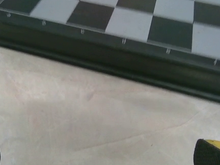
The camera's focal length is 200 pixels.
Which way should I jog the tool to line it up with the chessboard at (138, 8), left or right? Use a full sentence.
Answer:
The chessboard at (138, 8) lies to the gripper's right.
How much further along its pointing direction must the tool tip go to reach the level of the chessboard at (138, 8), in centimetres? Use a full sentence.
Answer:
In the gripper's forward direction, the gap from the tips to the chessboard at (138, 8) measures 15.0 centimetres.
